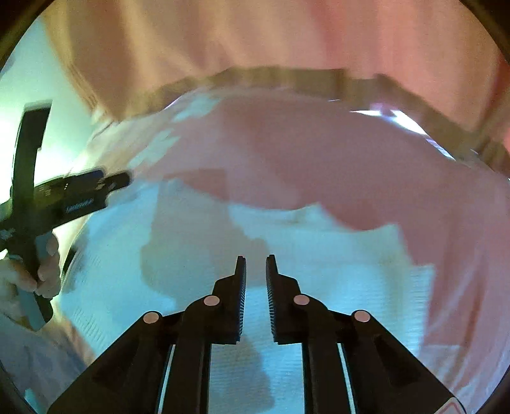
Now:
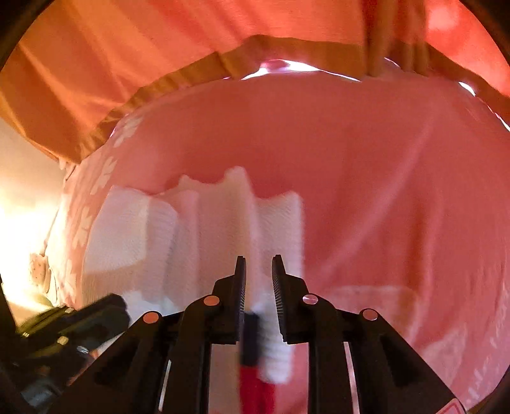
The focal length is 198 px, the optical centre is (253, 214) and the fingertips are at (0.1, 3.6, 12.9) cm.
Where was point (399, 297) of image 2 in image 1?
[457, 353]
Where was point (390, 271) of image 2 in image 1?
[458, 334]
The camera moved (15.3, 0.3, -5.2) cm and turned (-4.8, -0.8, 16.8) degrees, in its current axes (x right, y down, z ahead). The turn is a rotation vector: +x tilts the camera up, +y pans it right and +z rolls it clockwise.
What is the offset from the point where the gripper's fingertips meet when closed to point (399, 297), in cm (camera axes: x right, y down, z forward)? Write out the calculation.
In image 1: (457, 353)
Lens distortion: too large to triangulate
Depth by eye ≈ 14.5 cm
Right of the camera ≈ 14.7 cm
Down from the camera ≈ 8.3 cm
Offset = (right, down, depth) - fingertips = (14.7, 8.3, 14.5) - (0.1, 3.6, 12.9) = (14.6, 4.7, 1.6) cm
Would closing now pinch that exact spot? no
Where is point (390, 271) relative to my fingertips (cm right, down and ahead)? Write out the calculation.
In image 1: (458, 334)
Lens distortion: too large to triangulate
Depth by eye ≈ 15.8 cm
Right of the camera ≈ 13.9 cm
Down from the camera ≈ 5.8 cm
Offset = (right, down, depth) - fingertips = (13.9, 5.8, 15.8) - (0.1, 3.6, 12.9) = (13.8, 2.2, 2.9) cm
Would closing now pinch that exact spot? no
